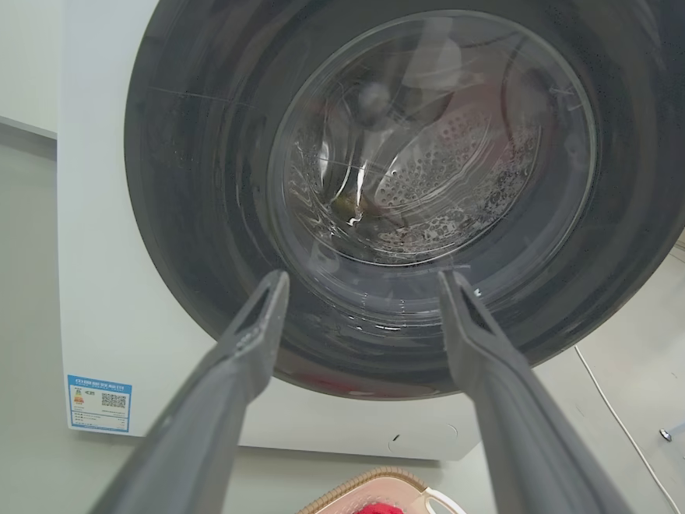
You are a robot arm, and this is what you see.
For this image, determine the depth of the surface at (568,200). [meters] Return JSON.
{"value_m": 0.331}
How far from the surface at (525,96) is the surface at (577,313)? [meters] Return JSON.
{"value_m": 0.214}
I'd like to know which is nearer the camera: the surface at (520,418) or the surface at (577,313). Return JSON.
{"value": "surface at (520,418)"}
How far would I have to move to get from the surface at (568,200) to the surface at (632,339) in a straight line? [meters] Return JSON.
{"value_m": 1.220}
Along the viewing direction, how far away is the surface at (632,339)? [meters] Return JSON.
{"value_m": 1.224}
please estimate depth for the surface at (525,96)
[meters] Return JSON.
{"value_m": 0.304}
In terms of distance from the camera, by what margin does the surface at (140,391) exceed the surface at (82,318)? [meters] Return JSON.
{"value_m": 0.071}
